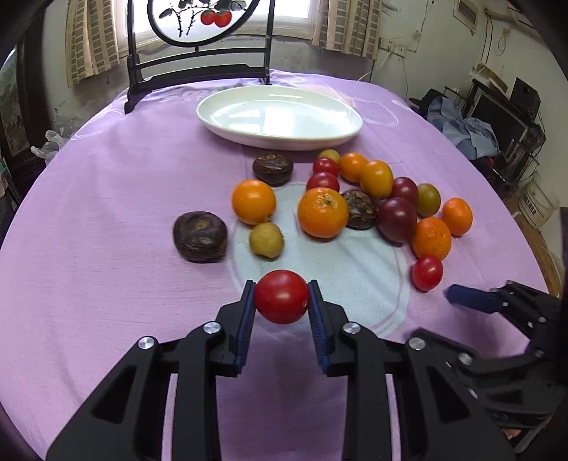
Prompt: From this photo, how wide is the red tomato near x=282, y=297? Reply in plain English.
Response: Measured across, the red tomato near x=282, y=297 comes to 1.1 inches.

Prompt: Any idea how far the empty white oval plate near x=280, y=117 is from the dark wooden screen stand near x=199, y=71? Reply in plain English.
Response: Measured point to point, the empty white oval plate near x=280, y=117 and the dark wooden screen stand near x=199, y=71 are 11.7 inches apart.

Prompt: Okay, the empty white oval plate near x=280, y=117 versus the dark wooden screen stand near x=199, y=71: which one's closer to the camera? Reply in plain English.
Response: From the camera's viewpoint, the closer of the empty white oval plate near x=280, y=117 and the dark wooden screen stand near x=199, y=71 is the empty white oval plate.

